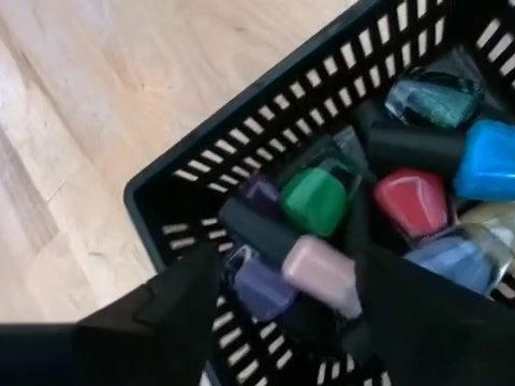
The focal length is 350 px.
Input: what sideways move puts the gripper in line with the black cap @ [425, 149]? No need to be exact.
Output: Right 5 cm
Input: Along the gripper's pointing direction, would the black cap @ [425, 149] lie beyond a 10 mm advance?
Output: Yes
